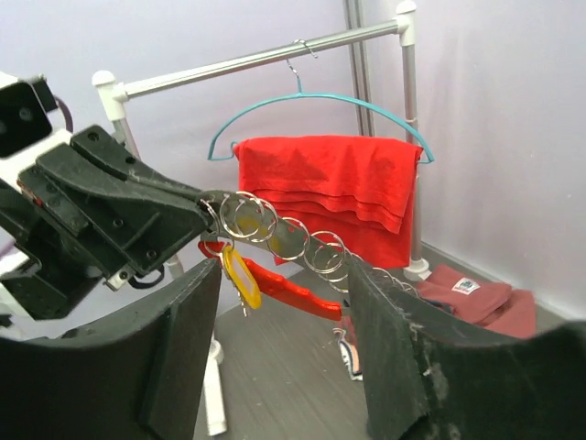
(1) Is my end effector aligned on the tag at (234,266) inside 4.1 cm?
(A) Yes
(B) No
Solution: B
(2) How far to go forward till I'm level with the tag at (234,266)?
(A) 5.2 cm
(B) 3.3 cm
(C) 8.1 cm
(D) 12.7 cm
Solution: B
